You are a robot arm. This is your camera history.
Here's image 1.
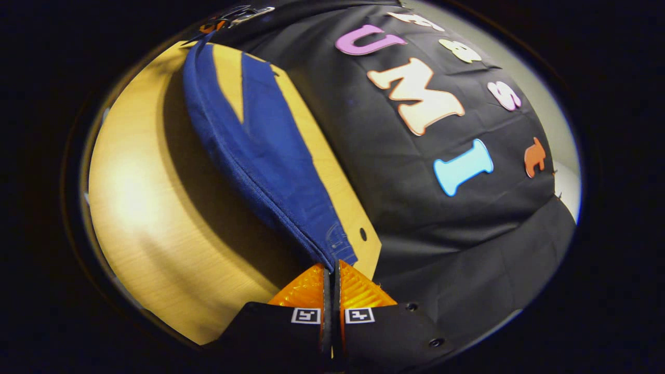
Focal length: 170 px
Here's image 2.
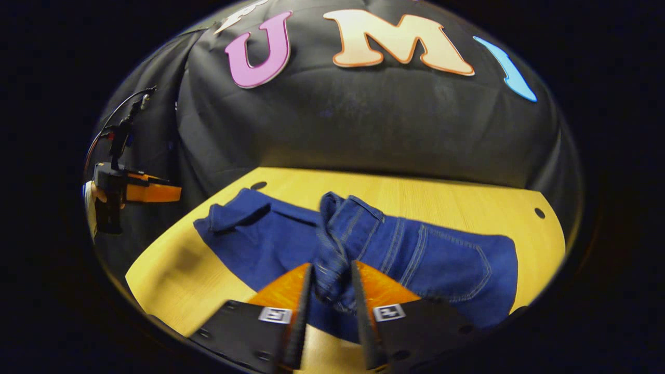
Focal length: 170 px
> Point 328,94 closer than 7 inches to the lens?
no
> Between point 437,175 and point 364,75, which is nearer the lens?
point 364,75
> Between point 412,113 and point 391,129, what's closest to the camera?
point 412,113
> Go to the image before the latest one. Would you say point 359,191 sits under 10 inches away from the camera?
no
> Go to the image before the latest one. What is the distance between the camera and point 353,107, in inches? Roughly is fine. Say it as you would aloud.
twenty-four inches
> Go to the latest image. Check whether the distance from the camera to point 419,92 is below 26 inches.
yes
